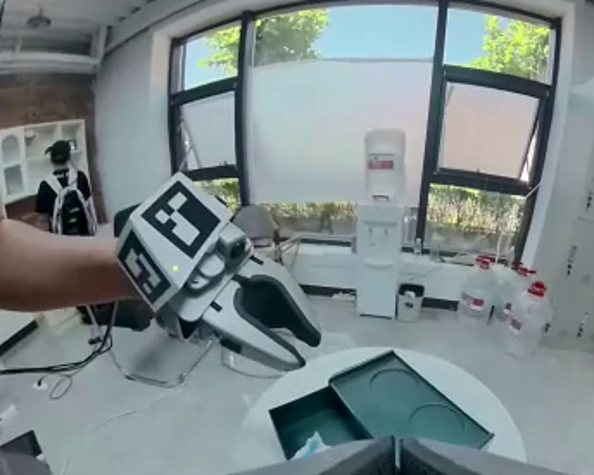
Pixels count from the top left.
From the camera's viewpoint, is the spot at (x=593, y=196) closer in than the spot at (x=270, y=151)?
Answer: yes
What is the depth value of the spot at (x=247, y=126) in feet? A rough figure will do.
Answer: 14 ft
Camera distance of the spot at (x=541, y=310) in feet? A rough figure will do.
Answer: 5 ft
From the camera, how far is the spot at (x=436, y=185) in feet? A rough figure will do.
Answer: 10 ft
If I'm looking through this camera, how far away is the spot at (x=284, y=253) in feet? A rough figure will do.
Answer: 12 ft
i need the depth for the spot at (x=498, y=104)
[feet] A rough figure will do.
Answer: 9 ft
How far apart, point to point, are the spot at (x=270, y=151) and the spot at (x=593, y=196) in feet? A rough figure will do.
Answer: 13 ft
